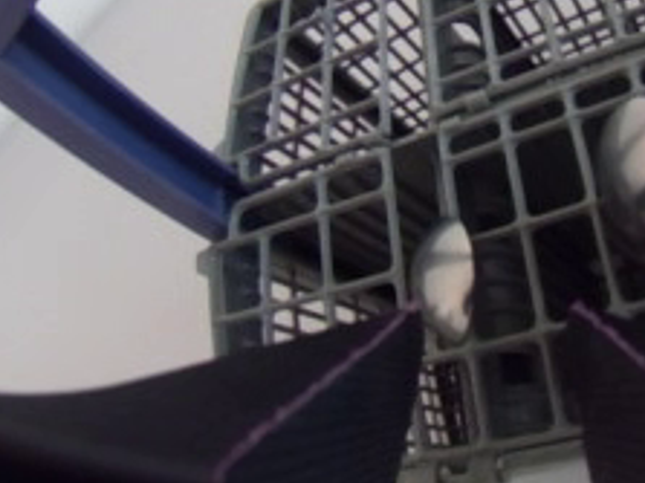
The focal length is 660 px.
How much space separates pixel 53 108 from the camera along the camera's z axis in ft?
0.386

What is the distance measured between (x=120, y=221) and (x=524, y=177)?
0.357 meters

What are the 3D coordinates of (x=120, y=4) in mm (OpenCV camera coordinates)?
(-200, -211, 571)

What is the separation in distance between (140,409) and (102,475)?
1.6 centimetres

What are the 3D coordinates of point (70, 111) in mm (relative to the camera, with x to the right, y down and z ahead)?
(-50, -23, 121)

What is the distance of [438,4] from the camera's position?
155 mm

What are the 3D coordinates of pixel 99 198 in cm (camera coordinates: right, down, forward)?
(-16.6, -2.7, 46.4)

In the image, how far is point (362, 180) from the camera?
0.503 ft

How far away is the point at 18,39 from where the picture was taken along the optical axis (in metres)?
0.110

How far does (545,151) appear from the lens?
124 millimetres

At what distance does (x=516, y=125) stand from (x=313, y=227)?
5.3 cm

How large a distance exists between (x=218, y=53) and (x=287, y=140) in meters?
0.285

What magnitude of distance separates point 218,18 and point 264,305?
34.3 centimetres

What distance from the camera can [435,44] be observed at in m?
0.145

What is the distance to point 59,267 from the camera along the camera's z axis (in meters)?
0.473

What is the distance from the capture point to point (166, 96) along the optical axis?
0.451 meters

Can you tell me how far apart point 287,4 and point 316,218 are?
0.253 ft

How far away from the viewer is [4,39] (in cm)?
10.0
